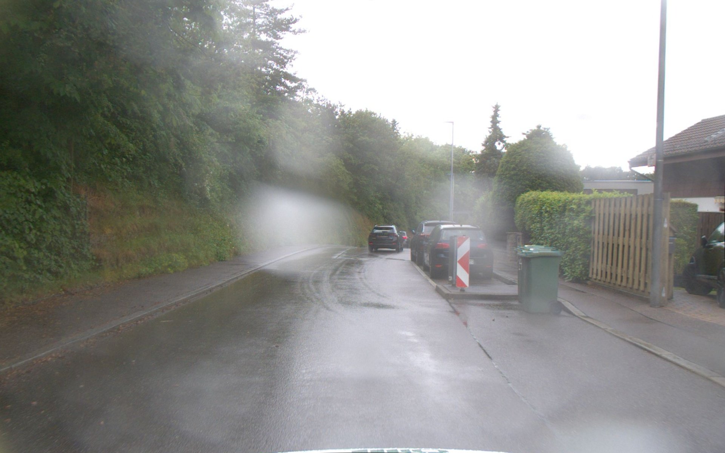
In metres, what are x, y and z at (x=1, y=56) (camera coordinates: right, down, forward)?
(-5.32, -2.30, 8.82)

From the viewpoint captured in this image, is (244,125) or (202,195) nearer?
(202,195)

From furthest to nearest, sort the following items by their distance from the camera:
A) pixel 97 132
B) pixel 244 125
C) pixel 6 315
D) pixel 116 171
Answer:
1. pixel 244 125
2. pixel 116 171
3. pixel 97 132
4. pixel 6 315

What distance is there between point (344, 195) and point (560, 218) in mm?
56217

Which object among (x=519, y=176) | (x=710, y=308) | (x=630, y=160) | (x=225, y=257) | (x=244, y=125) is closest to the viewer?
(x=710, y=308)

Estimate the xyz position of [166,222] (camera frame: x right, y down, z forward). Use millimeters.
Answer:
(-5454, 3, 16453)

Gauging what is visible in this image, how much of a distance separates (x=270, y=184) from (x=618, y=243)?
68.7ft

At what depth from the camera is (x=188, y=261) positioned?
17.2 metres

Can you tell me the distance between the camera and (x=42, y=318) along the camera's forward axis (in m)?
8.49

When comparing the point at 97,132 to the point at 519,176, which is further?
the point at 519,176

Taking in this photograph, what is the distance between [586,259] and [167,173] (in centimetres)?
1156

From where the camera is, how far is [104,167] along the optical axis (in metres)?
14.2

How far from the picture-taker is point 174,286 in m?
12.9

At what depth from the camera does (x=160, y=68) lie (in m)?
8.40

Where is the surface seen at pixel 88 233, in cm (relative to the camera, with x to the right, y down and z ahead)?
(-585, 21, 1273)

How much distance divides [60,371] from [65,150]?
608cm

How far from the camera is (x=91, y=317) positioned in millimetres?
8784

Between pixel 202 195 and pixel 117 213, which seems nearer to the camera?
pixel 117 213

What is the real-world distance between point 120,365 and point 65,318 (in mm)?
6802

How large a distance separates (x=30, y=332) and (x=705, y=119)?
93.0 feet

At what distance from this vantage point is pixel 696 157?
22892 mm

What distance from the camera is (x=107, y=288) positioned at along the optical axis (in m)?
12.1

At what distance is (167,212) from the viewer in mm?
17413
